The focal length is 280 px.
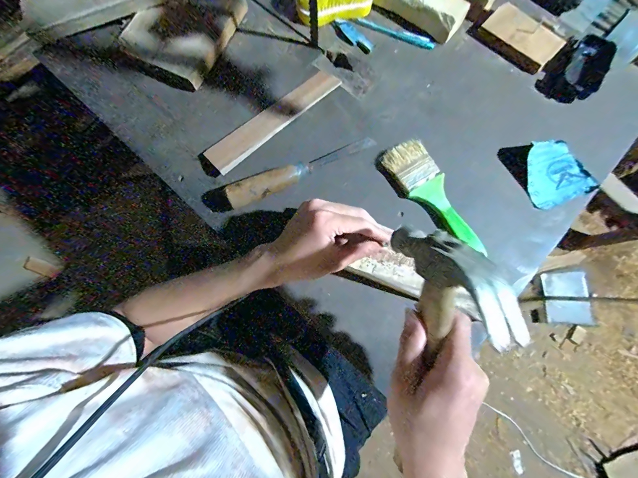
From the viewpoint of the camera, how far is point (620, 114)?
0.423 metres

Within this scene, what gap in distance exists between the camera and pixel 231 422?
0.324 meters

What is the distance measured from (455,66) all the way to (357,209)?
12.63 inches

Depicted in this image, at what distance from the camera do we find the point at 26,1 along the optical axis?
1.440 ft

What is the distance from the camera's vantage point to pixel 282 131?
0.400m

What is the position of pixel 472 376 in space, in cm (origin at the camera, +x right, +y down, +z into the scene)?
(11.8, 10.6, 21.3)

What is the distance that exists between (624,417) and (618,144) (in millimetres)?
1204

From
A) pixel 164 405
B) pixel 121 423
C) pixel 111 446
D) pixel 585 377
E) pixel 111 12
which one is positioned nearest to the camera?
pixel 111 446

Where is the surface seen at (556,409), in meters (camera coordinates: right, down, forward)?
(0.882, 0.631, 1.031)

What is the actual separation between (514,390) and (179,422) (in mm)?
1250

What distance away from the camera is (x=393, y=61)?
0.441 m

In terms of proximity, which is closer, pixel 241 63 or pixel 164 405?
pixel 164 405

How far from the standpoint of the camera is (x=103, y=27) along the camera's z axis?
44.2 cm

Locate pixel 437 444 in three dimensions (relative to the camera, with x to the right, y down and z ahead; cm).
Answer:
(9.4, 16.4, 22.1)

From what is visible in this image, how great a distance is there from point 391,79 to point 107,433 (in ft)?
1.754

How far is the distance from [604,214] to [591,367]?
0.591 m

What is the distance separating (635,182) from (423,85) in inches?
44.32

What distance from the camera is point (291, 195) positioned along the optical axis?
0.387 m

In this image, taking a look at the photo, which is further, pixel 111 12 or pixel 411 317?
pixel 111 12

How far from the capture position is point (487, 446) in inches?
39.38

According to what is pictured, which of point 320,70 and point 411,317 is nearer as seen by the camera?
point 411,317

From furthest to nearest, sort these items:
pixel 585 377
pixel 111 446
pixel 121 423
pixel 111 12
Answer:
pixel 585 377 → pixel 111 12 → pixel 121 423 → pixel 111 446

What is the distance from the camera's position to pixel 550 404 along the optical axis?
3.399 feet
